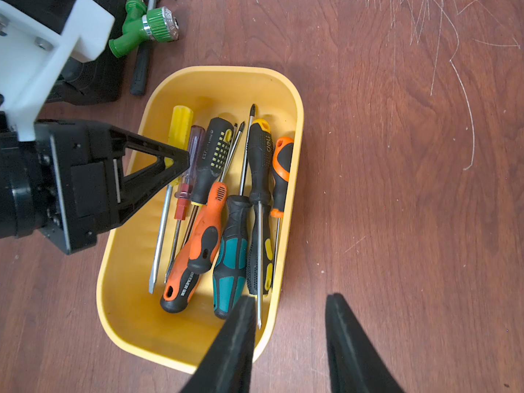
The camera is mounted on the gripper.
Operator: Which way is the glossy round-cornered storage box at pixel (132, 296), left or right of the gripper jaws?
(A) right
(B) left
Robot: B
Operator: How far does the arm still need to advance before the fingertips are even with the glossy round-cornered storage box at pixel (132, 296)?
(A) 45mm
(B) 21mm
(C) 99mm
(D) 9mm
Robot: C
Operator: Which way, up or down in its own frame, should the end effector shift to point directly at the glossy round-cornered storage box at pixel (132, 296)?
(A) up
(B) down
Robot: B
